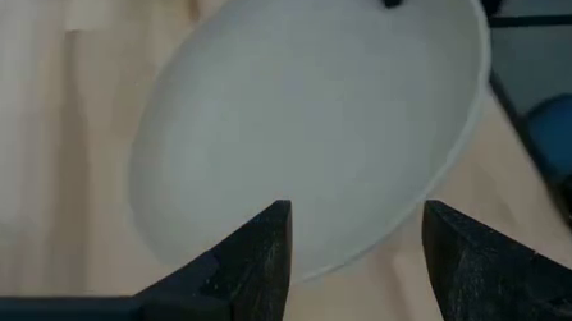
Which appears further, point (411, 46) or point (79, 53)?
point (79, 53)

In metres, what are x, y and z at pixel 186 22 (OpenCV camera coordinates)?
(-0.116, -0.163, 0.498)

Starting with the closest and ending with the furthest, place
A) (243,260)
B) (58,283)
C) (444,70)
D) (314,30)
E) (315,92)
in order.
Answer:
(243,260), (444,70), (315,92), (314,30), (58,283)

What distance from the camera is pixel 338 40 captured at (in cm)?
22.9

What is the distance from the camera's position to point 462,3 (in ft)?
0.616

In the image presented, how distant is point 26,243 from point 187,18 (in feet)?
0.959

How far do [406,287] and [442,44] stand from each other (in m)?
0.235

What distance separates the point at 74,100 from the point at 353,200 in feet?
1.197

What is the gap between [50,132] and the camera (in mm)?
409

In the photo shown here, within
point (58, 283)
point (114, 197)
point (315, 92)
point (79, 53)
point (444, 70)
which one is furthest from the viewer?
point (79, 53)

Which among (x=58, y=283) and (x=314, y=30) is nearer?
(x=314, y=30)

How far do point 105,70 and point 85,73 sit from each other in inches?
0.77

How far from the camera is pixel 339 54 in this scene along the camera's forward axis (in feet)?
0.731

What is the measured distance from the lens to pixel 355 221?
0.493 ft

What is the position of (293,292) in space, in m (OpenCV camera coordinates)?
(0.007, 0.110, 0.349)

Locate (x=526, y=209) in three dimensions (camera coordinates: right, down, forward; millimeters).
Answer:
(249, 51, 406)

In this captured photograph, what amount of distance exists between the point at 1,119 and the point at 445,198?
0.433 meters

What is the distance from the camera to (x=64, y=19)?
0.484 metres

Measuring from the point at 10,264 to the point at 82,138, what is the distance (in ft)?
0.398

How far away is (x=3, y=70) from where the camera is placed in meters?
0.440

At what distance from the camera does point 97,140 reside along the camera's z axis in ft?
1.338

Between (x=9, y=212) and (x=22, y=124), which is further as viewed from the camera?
(x=22, y=124)

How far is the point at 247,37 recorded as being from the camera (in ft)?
0.812
